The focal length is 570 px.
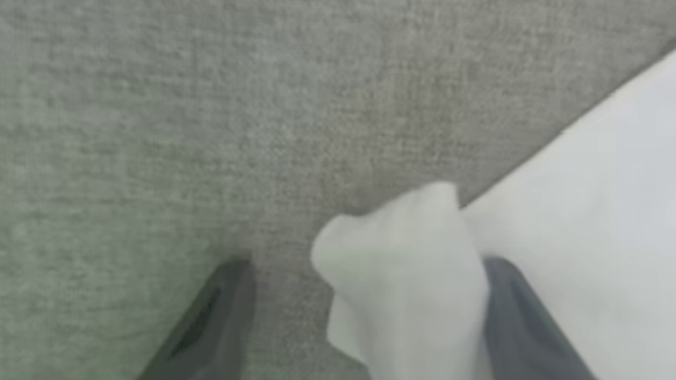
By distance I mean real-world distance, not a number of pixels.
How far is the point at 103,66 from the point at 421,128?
50 mm

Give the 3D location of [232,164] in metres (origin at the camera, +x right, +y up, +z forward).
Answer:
(-0.017, 0.004, 0.093)

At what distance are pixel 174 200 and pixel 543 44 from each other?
67 mm

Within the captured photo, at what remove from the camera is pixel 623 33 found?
0.100 metres

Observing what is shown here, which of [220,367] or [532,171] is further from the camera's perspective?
[532,171]

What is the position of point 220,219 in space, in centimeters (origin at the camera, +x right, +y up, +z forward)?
(-1.9, -0.5, 9.3)

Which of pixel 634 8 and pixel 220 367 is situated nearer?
pixel 220 367

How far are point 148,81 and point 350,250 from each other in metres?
0.040

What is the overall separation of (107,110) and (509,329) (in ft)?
0.227

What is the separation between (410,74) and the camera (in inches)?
3.75

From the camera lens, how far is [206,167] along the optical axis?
9.2cm

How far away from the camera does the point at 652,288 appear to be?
0.105 m

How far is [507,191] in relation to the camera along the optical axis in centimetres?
10.0

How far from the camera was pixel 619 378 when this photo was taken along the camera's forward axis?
0.104 meters

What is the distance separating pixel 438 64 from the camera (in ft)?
0.314

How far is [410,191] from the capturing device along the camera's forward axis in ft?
0.318

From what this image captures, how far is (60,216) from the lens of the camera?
90 millimetres

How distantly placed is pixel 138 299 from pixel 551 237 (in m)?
0.073

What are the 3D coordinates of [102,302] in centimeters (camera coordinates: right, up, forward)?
(-3.7, -1.8, 9.2)
